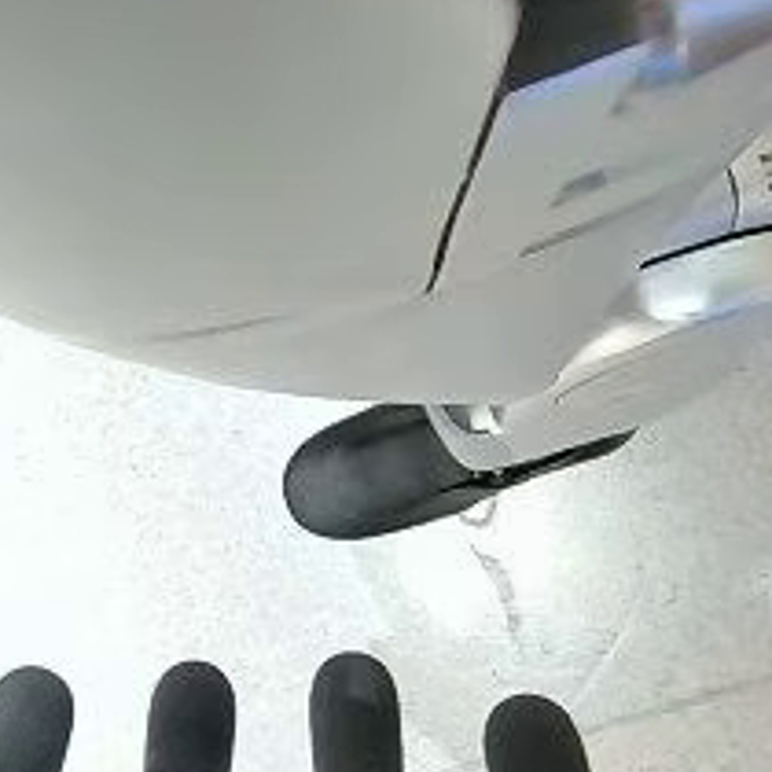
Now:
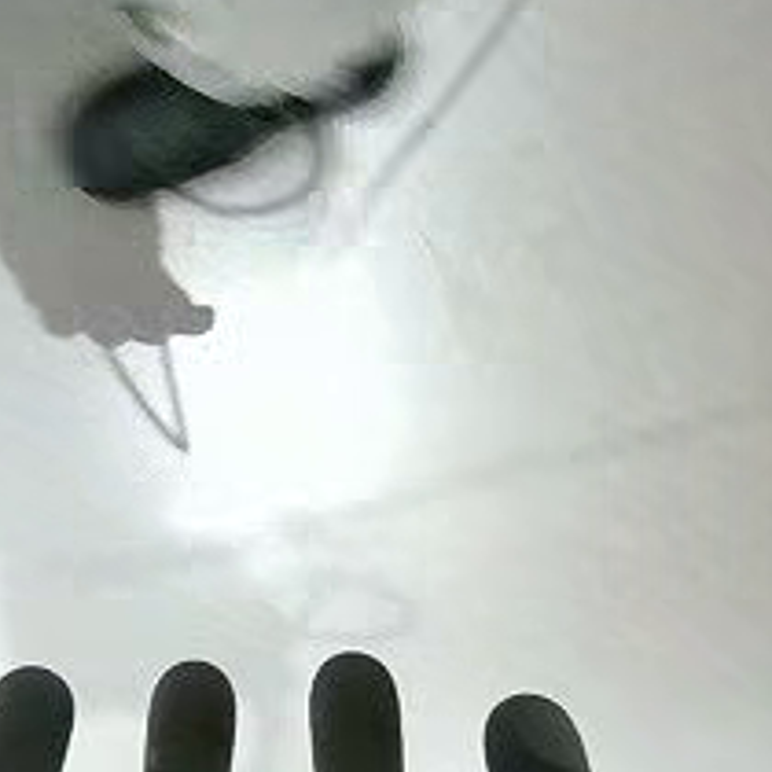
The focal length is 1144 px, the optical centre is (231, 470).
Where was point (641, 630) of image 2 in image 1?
out of view
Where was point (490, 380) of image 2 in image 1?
[518, 652]
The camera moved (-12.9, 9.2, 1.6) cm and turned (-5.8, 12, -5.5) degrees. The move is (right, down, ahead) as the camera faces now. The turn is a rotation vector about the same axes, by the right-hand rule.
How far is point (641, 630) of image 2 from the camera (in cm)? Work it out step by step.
In image 1: out of view, so can't triangulate
Estimated depth ≈ 66.8 cm
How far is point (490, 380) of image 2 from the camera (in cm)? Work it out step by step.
In image 1: (518, 652)
Lens distortion: small
With the camera's turn undone = (518, 652) rotated by (5.8, -12, 5.5) degrees = (259, 545)
Disparity in x = 259 − 490 = -231 px
Pixels from centre = 259 − 231 = 28 px
Depth = (focal length × move right − pixels from centre × move ahead) ÷ disparity = (1144 × (-12.9) − 28 × 1.6) ÷ (-231) = (-14757.6 − 44.8) ÷ (-231) = -14802.4 ÷ (-231) = 64.1 cm
